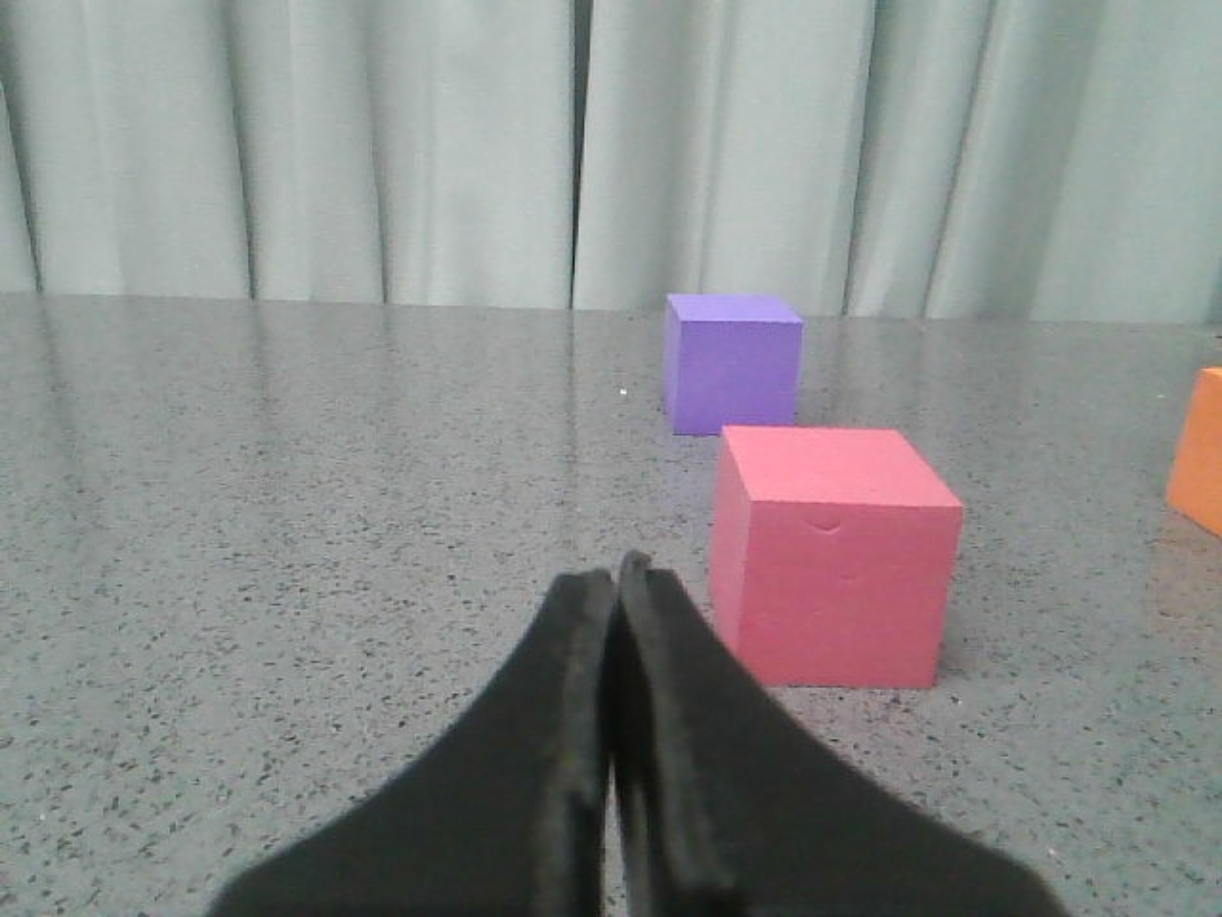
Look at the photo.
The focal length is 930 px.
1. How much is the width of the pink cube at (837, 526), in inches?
About 3.1 inches across.
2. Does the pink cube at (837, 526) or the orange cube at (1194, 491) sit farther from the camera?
That's the orange cube.
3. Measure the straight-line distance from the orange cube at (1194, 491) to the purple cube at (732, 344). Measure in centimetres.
20.6 centimetres
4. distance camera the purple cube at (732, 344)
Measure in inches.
About 18.0 inches from the camera.
